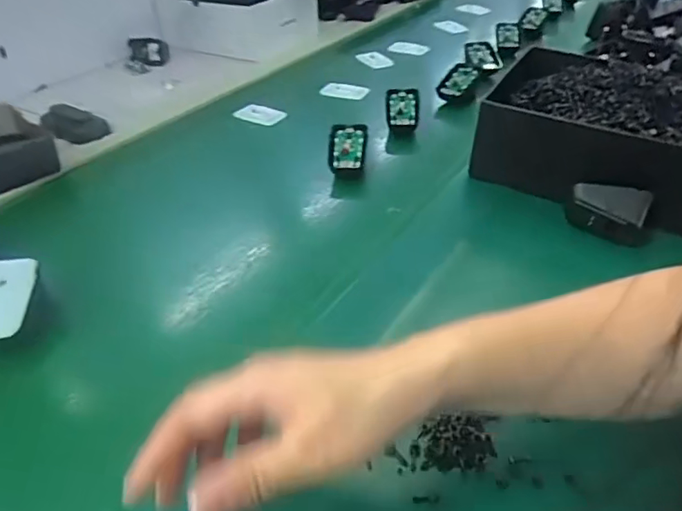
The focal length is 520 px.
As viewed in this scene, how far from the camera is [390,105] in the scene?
26.27 inches

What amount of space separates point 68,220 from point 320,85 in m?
0.405

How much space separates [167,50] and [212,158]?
1.094ft

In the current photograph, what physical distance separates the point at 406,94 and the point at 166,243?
15.01 inches

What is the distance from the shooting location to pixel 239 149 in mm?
700

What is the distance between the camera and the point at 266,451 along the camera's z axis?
0.223 m

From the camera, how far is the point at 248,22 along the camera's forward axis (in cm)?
85.4

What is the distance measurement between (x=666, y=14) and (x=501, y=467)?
0.861 metres

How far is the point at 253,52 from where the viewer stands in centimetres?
89.0

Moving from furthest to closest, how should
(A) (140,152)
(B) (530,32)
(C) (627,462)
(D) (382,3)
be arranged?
(D) (382,3) > (B) (530,32) > (A) (140,152) > (C) (627,462)

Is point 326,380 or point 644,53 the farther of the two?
point 644,53

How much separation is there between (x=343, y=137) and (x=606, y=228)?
11.41 inches

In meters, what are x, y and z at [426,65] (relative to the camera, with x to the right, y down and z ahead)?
(0.152, -0.339, 0.923)

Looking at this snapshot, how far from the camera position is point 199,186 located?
0.697 metres

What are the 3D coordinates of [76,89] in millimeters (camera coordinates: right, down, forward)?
(-405, -254, 792)

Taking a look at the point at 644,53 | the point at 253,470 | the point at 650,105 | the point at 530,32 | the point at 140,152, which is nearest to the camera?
the point at 253,470

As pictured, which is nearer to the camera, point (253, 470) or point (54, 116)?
point (253, 470)

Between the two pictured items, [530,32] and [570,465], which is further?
[530,32]

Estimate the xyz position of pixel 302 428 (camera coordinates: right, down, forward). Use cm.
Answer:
(-1.7, 7.4, 22.2)

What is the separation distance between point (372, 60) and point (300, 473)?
802mm

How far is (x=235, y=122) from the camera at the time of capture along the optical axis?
0.702 meters

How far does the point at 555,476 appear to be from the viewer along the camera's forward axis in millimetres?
304

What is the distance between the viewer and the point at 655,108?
0.494 m
